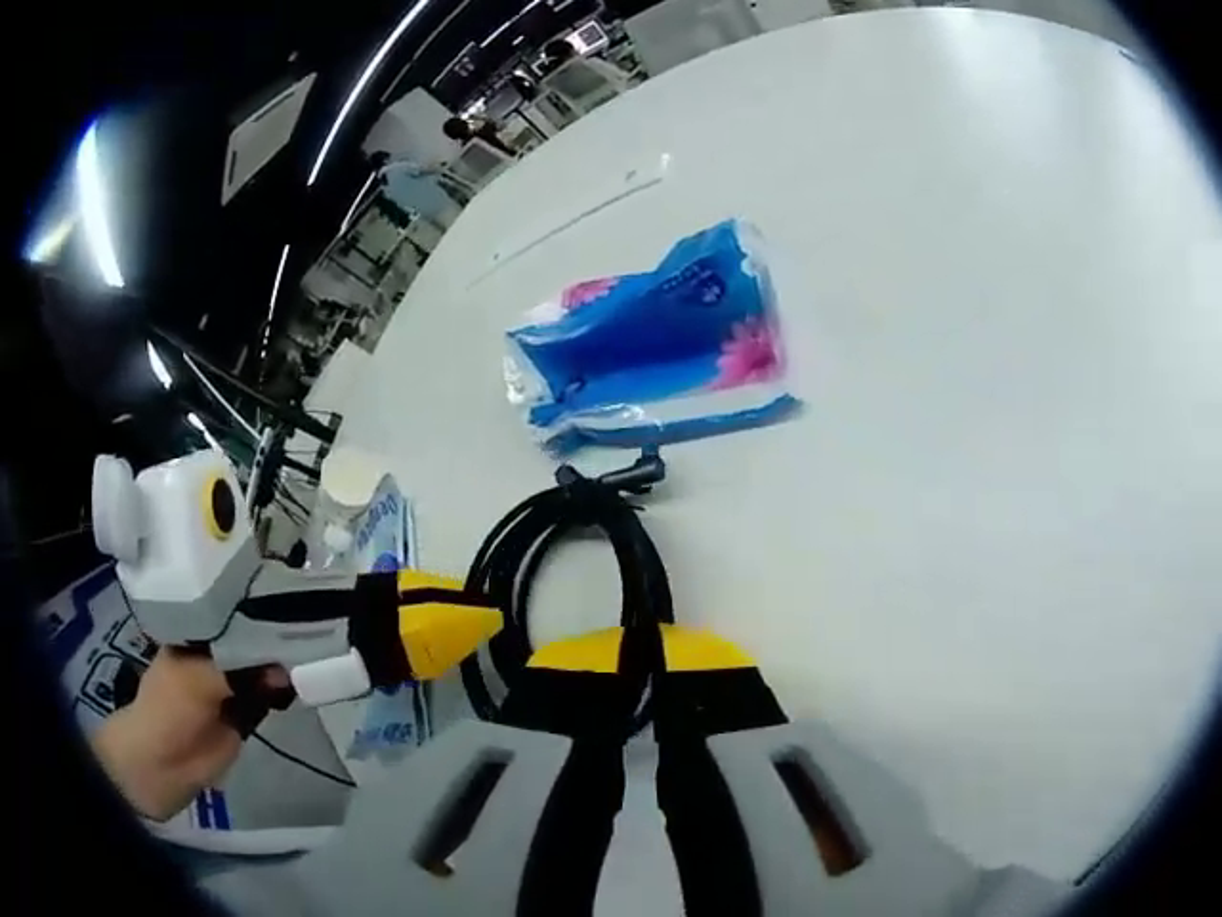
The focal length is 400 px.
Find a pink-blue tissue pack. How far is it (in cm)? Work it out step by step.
Location: (669, 354)
Endpoints: (627, 275), (662, 444)
Apparent span = sqrt((662 - 627)^2 + (444 - 275)^2) = 173 px
Physical span: about 7.4 cm
Depth = focal length * physical span / apparent span = 400 * 7.4 / 173 = 17.1 cm
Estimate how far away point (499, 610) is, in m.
0.158
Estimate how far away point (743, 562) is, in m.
0.125
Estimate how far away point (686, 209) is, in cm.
23.7
